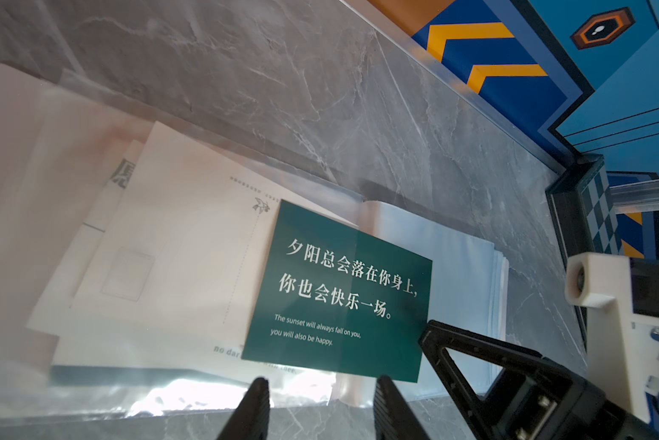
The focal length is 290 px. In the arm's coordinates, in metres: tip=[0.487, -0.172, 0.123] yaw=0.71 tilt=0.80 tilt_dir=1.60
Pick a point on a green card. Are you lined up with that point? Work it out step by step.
Green card: at (343, 302)
Where the gripper would land, going straight down: (245, 340)
Offset right in the picture ≈ 0.069 m
Offset up in the picture ≈ 0.016 m
Picture right, in the arm's axes = (cos(yaw), sin(yaw)) = (cos(0.71), sin(0.71)) = (0.758, 0.652)
Picture up, in the arm's axes = (-sin(yaw), cos(yaw)) = (-0.652, 0.758)
Move = offset right × picture right + offset up × picture up = 0.069 × (0.758, 0.652) + 0.016 × (-0.652, 0.758) = (0.042, 0.057) m
New position = tip + move = (0.487, -0.172) + (0.042, 0.057) = (0.529, -0.115) m
Distance to move = √(0.042² + 0.057²) = 0.071 m
Lined up (within 0.02 m)? 0.071 ≥ 0.02, so no
